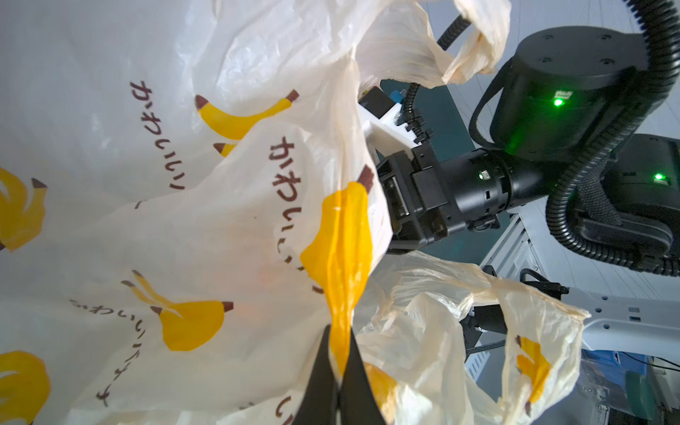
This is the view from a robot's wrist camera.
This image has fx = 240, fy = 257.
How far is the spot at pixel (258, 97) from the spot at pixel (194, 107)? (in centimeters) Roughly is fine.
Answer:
4
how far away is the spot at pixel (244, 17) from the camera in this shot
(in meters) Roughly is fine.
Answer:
0.11
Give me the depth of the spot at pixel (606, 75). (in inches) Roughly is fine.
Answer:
5
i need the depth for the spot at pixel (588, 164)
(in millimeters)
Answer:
148
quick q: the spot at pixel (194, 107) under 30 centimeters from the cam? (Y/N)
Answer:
Y
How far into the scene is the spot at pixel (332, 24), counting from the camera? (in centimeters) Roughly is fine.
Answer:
12
